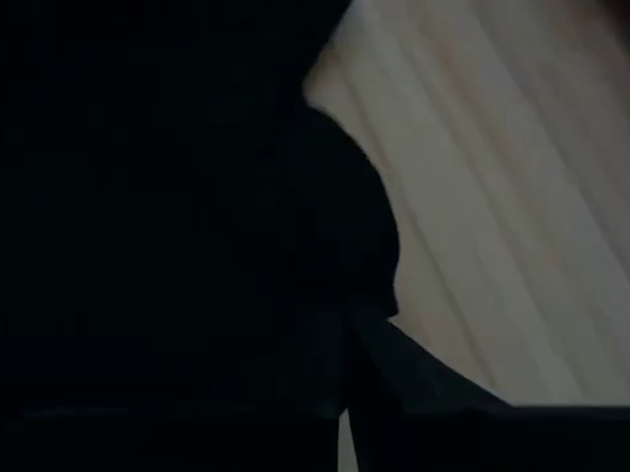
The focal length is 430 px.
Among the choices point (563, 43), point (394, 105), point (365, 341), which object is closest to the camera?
point (365, 341)

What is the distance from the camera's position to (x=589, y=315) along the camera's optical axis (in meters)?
0.185

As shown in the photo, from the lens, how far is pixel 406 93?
0.197 m

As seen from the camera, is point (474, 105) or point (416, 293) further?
point (474, 105)

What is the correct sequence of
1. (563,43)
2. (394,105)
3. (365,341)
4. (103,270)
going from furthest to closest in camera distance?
(563,43)
(394,105)
(103,270)
(365,341)

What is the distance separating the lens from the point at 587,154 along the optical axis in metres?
0.218

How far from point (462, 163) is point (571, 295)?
0.073 meters

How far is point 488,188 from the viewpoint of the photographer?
7.53 inches

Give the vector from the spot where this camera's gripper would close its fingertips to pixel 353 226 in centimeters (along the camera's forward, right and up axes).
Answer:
(6.1, 0.9, 2.3)

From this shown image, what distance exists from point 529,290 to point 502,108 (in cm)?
9.0

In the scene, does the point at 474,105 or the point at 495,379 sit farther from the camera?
the point at 474,105

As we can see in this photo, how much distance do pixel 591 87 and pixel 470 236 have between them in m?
0.131

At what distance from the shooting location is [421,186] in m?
0.182

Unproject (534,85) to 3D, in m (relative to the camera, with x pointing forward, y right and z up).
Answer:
(0.223, 0.113, 0.078)

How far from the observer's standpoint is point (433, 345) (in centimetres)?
16.0

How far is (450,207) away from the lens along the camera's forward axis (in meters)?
0.182

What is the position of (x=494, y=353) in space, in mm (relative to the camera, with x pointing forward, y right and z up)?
(165, 69, -45)

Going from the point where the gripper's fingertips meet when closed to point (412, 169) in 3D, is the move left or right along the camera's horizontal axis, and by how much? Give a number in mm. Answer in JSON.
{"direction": "right", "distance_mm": 35}

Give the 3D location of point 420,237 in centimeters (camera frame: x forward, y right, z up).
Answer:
(17.3, 4.2, -0.1)

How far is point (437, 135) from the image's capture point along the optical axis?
7.61 inches

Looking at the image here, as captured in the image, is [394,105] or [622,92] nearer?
[394,105]

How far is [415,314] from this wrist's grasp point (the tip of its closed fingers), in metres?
0.062

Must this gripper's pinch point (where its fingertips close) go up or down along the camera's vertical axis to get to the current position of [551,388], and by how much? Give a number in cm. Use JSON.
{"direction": "down", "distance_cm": 4.1}

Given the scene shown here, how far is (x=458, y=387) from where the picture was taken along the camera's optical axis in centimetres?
6.2

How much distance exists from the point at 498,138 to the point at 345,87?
7.6 centimetres

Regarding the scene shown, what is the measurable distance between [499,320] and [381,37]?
141 millimetres

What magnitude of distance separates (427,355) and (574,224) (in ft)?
0.537
